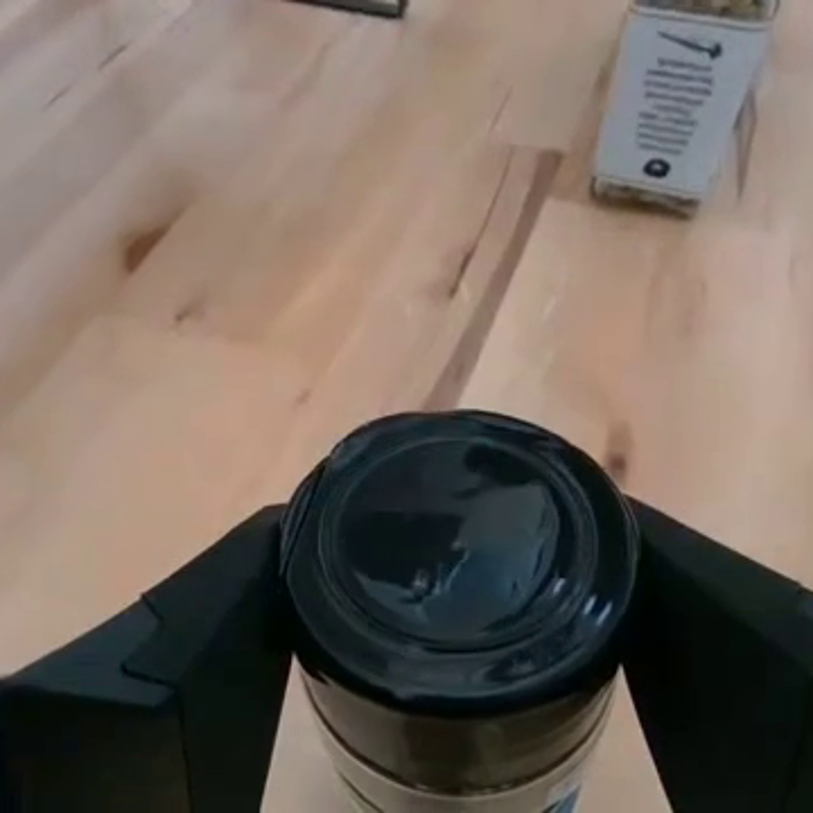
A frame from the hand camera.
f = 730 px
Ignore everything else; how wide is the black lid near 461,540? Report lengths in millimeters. 41 mm
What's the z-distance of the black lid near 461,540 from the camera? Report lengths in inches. 3.4 in
